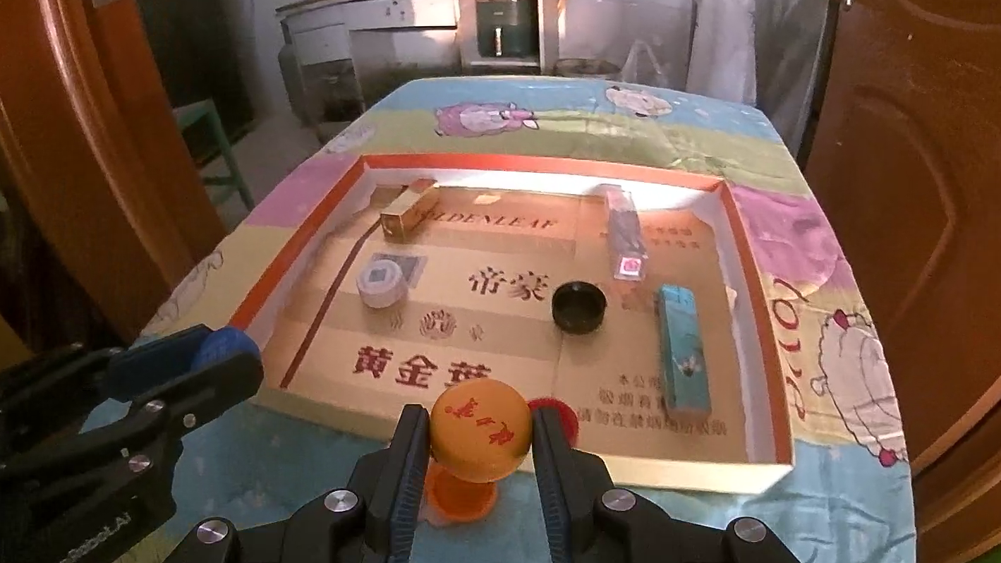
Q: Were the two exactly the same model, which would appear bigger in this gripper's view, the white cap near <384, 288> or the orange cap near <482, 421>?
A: the orange cap
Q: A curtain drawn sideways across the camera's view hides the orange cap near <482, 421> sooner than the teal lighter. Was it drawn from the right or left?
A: left
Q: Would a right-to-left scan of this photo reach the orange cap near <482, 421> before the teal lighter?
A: no
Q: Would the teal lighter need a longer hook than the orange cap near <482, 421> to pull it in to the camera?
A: yes
